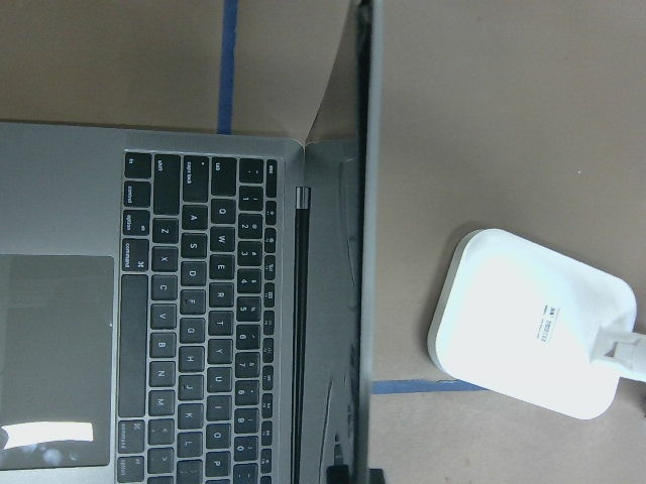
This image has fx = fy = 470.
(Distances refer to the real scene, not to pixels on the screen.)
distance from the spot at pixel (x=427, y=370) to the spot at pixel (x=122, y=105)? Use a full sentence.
Measured in 3D, the distance from the spot at pixel (x=427, y=370) to the spot at pixel (x=122, y=105) is 0.295 m.
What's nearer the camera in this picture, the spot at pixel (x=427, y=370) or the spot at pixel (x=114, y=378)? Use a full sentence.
For the spot at pixel (x=427, y=370) versus the spot at pixel (x=114, y=378), closer to the camera is the spot at pixel (x=114, y=378).
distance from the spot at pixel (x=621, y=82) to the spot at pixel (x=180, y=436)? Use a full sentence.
The distance of the spot at pixel (x=621, y=82) from the spot at pixel (x=180, y=436) is about 0.464 m.
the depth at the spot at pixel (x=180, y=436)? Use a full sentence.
In camera coordinates, the spot at pixel (x=180, y=436) has a depth of 0.316 m.
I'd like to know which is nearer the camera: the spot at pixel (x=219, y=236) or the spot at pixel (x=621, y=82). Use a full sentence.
Of the spot at pixel (x=621, y=82) and the spot at pixel (x=219, y=236), the one nearer the lens is the spot at pixel (x=219, y=236).
